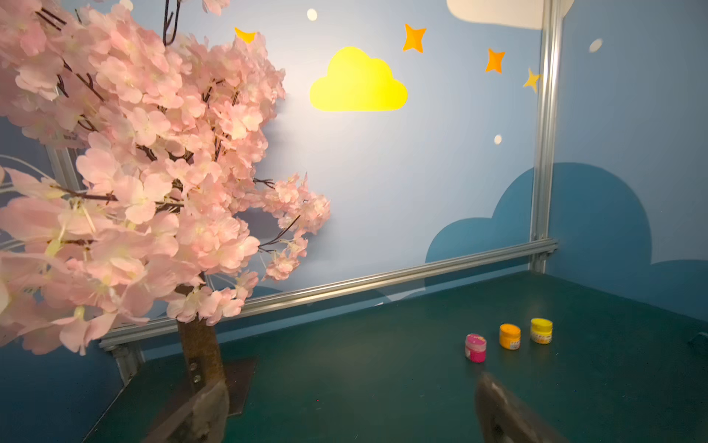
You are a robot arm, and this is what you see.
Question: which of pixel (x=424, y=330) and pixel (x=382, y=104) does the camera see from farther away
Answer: Pixel (x=382, y=104).

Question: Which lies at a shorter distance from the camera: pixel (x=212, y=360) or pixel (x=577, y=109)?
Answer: Pixel (x=212, y=360).

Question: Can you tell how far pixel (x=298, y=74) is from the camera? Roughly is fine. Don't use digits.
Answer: Five hundred fifty-six millimetres.

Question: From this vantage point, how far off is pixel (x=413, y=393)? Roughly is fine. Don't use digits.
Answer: Three hundred eighty-three millimetres.

